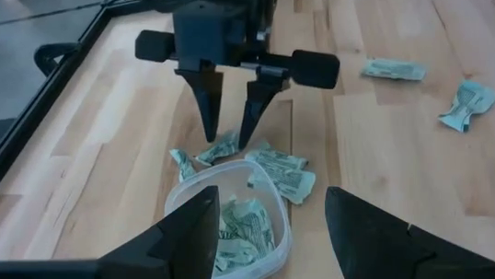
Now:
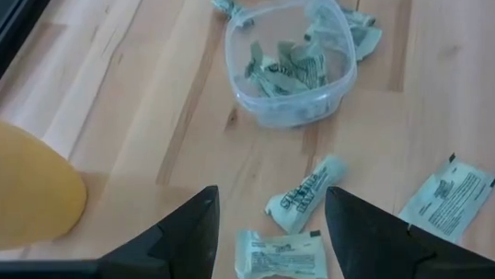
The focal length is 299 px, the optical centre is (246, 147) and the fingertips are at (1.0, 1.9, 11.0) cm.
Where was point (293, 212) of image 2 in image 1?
out of view
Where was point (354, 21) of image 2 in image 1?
[290, 165]
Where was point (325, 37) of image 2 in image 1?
[263, 192]
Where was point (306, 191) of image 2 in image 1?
out of view
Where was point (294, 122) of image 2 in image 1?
out of view
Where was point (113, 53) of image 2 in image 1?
[66, 221]
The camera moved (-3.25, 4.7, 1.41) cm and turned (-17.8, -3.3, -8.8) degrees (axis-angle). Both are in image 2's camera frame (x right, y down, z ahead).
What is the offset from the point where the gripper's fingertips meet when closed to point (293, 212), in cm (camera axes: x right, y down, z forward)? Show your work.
In image 1: out of view, so can't triangulate
Estimated depth ≈ 20.2 cm
Right of the camera = (x - centre x) * depth / focal length = (293 - 246) * 20.2 / 299 = 3.2 cm
Down from the camera = (y - centre y) * depth / focal length = (212 - 147) * 20.2 / 299 = 4.4 cm
From the fingertips = (right, down, depth) - fingertips = (3.2, 4.4, 20.2) - (1.0, 1.9, 11.0) = (2.2, 2.5, 9.2) cm
Between the fingers? no
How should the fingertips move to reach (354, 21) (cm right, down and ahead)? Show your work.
In image 1: (290, 165)
Lens distortion: small
Corrected for the turn = (290, 165) rotated by (17.8, 3.3, 8.8) degrees = (313, 79)
Shift in y = 79 - 21 = 58 px
Pixels from centre = 79 - 147 = -68 px
Depth = (focal length * move down - pixels from centre * move ahead) / shift = (299 * 4.7 - (-68) * 1.41) / 58 = (1405.3 - (-95.88)) / 58 = 1501.18 / 58 = 25.9 cm
Right of the camera = (x - centre x) * depth / focal length = (354 - 246) * 25.9 / 299 = 9.4 cm
Down from the camera = (y - centre y) * depth / focal length = (21 - 147) * 25.9 / 299 = -10.9 cm
From the fingertips = (right, down, depth) - fingertips = (9.4, -10.9, 25.9) - (1.0, 1.9, 11.0) = (8.4, -12.8, 14.9) cm
Between the fingers? no
